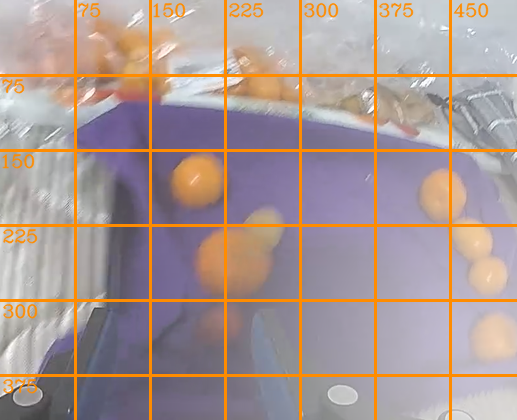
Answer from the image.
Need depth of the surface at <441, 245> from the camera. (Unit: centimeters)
Approximately 30.8 cm

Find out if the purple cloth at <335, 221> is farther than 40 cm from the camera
No

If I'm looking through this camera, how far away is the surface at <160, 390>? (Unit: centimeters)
Approximately 15.8 cm

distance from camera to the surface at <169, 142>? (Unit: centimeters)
Approximately 26.9 cm

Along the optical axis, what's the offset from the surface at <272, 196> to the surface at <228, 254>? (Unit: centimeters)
Approximately -7.7 cm

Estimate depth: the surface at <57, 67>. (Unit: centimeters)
Approximately 25.3 cm

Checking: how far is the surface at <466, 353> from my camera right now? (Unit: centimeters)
Approximately 24.8 cm

